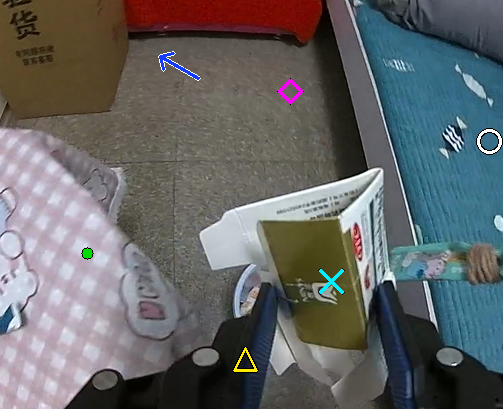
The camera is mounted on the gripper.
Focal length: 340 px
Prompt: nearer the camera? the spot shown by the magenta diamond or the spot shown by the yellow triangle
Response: The spot shown by the yellow triangle

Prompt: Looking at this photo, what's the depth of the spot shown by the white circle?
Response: Approximately 762 millimetres

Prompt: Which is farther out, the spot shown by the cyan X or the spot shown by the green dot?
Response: The spot shown by the green dot

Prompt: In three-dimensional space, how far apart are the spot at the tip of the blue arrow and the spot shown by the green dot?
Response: Approximately 1229 millimetres

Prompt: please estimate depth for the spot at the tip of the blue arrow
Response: Approximately 1284 millimetres

